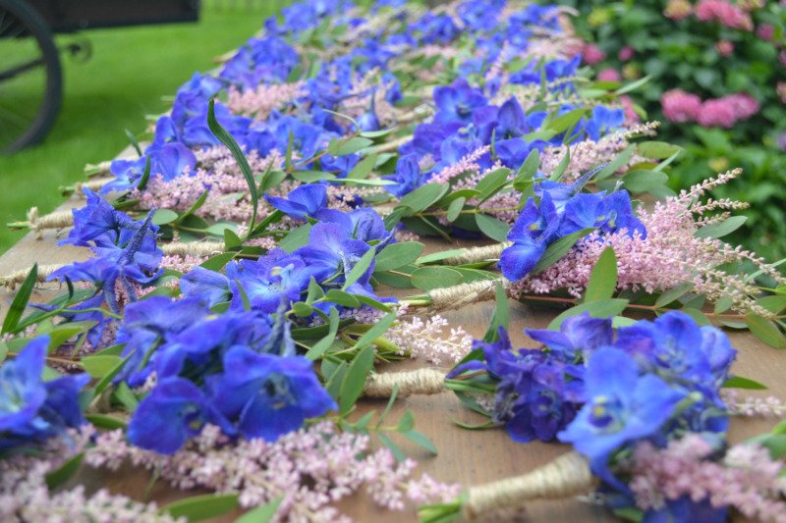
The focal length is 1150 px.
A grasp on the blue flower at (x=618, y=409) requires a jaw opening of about 3.6 centimetres.
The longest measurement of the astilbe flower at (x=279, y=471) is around 12.4 centimetres.
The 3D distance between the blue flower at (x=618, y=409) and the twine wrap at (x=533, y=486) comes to 3.7 centimetres.
